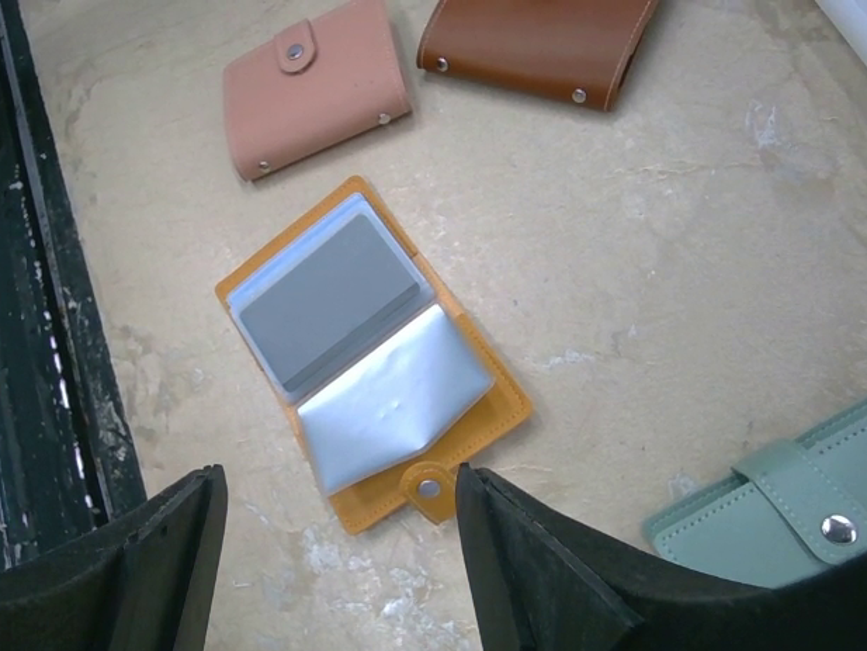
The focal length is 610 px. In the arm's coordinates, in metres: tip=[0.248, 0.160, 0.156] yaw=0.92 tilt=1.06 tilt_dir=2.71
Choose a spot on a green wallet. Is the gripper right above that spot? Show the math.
Green wallet: pixel (811, 492)
Where the gripper would land: (441, 505)
Gap right in the picture ~ 0.131 m
Gap up in the picture ~ 0.002 m
Picture right, in the arm's axes = (cos(yaw), sin(yaw)) = (cos(0.92), sin(0.92)) = (0.606, 0.796)
Picture up, in the arm's axes = (-sin(yaw), cos(yaw)) = (-0.796, 0.606)
Move = gap right * picture right + gap up * picture up = 0.131 * (0.606, 0.796) + 0.002 * (-0.796, 0.606) = (0.078, 0.105) m
Goal = tip + move = (0.248, 0.160) + (0.078, 0.105) = (0.326, 0.265) m
Distance to move = sqrt(0.078**2 + 0.105**2) = 0.131 m
Lined up (within 0.02 m)? 0.131 >= 0.02, so no
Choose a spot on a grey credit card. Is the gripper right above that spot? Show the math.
Grey credit card: pixel (333, 303)
Where the gripper would land: (441, 505)
Gap right in the picture ~ -0.054 m
Gap up in the picture ~ 0.101 m
Picture right, in the arm's axes = (cos(yaw), sin(yaw)) = (cos(0.92), sin(0.92)) = (0.606, 0.796)
Picture up, in the arm's axes = (-sin(yaw), cos(yaw)) = (-0.796, 0.606)
Move = gap right * picture right + gap up * picture up = -0.054 * (0.606, 0.796) + 0.101 * (-0.796, 0.606) = (-0.113, 0.018) m
Goal = tip + move = (0.248, 0.160) + (-0.113, 0.018) = (0.135, 0.178) m
Distance to move = sqrt((-0.113)**2 + 0.018**2) = 0.114 m
Lined up (within 0.02 m)? 0.114 >= 0.02, so no
